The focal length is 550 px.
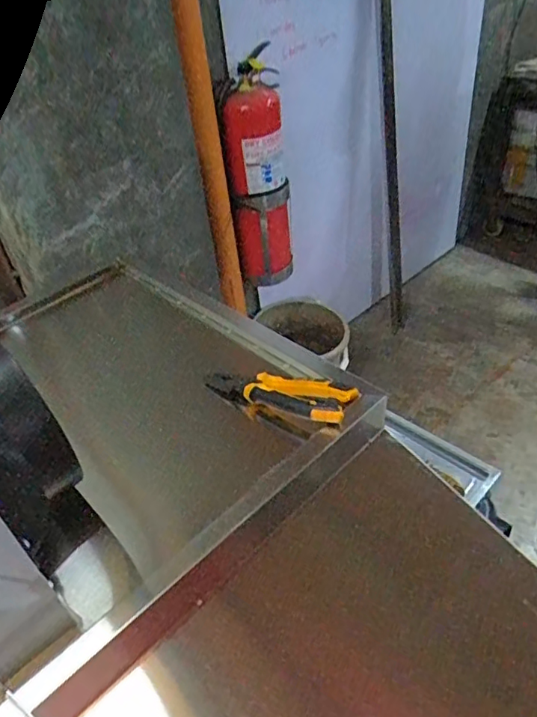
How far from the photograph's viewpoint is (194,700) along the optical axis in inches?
20.69

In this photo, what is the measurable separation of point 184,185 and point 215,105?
194 mm

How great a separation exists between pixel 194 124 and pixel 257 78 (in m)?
0.215

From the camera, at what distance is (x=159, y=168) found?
1179 mm

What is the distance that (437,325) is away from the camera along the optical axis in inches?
79.83

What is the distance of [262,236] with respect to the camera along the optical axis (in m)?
1.523

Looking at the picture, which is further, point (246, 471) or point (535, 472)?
point (535, 472)

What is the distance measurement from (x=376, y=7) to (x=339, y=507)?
1360mm

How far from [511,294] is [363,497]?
1948mm

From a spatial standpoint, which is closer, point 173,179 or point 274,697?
point 274,697

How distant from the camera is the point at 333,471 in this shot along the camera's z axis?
0.559 m

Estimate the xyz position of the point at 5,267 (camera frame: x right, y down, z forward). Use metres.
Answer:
(-0.548, -0.190, 1.157)

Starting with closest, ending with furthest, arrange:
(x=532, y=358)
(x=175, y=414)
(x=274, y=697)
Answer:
1. (x=274, y=697)
2. (x=175, y=414)
3. (x=532, y=358)

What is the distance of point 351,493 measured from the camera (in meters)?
0.555

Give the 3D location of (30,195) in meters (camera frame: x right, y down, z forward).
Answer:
(-0.435, -0.297, 1.013)

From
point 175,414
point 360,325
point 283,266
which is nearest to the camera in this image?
point 175,414

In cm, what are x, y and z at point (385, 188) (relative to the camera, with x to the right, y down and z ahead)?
(38.2, -55.3, 181.2)

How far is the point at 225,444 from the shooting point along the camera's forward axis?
1.040m

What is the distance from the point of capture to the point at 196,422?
1040mm

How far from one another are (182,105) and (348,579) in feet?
3.242

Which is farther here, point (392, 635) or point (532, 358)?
point (532, 358)

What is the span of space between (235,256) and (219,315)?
0.866 m

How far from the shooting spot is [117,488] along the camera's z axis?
41.72 inches
